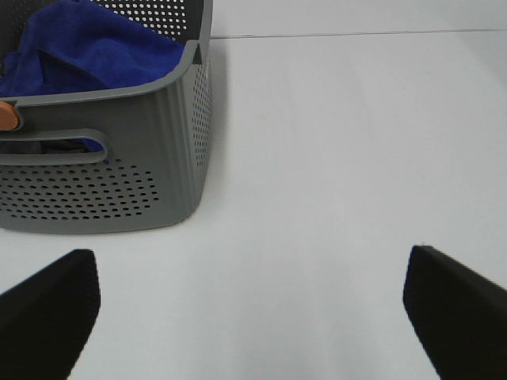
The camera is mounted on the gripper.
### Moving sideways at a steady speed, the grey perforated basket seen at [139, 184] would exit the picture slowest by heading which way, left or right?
Right.

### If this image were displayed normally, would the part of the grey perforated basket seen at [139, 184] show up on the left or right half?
Left.

